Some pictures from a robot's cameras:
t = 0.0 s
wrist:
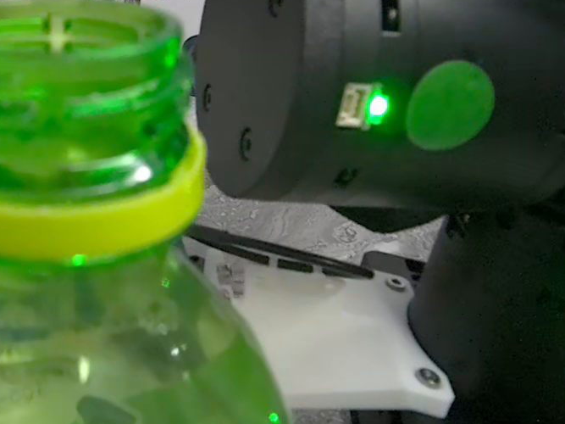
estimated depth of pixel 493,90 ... 12 cm
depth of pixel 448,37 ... 12 cm
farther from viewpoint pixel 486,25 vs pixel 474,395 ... pixel 474,395
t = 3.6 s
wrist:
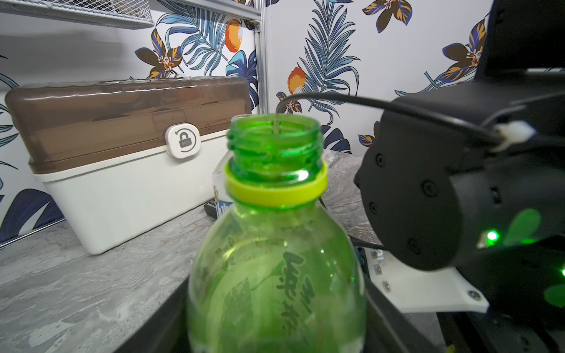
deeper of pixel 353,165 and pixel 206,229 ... pixel 353,165
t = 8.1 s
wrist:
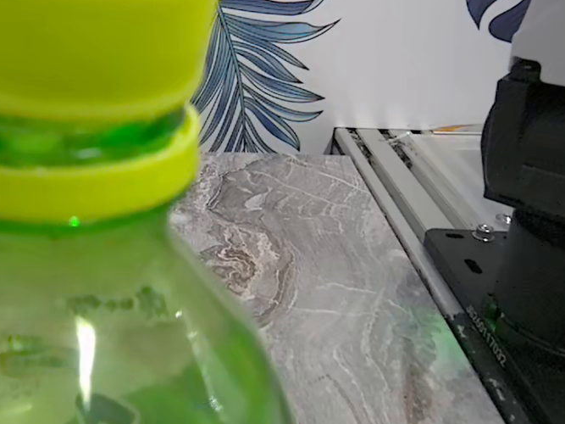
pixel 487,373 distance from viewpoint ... 36 cm
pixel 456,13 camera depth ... 63 cm
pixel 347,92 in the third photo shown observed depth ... 64 cm
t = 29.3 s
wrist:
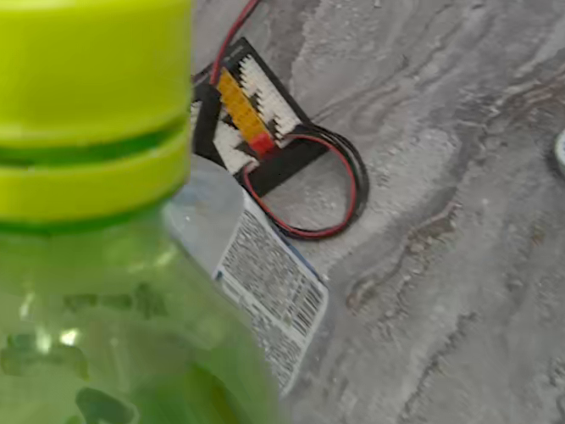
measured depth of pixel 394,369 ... 32 cm
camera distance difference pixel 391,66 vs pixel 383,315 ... 8 cm
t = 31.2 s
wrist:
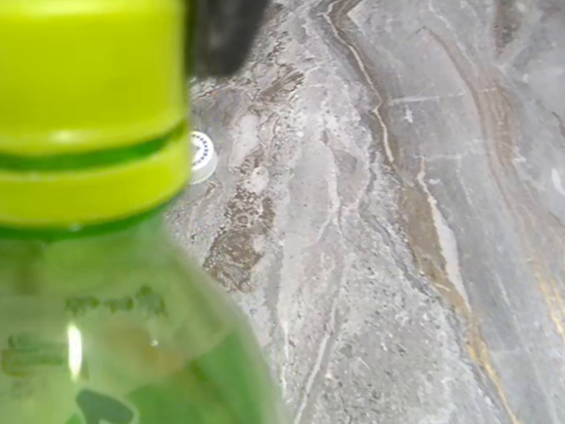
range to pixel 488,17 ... 40 cm
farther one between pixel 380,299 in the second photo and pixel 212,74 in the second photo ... pixel 212,74 in the second photo
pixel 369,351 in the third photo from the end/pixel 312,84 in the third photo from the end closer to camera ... pixel 369,351 in the third photo from the end
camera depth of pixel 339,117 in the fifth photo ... 37 cm
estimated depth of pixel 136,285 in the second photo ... 25 cm
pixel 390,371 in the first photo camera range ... 17 cm
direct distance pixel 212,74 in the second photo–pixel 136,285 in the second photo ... 56 cm
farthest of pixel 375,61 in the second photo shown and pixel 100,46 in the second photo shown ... pixel 375,61 in the second photo shown
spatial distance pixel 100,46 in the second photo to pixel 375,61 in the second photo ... 66 cm
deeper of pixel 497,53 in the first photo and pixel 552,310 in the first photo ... pixel 552,310 in the first photo
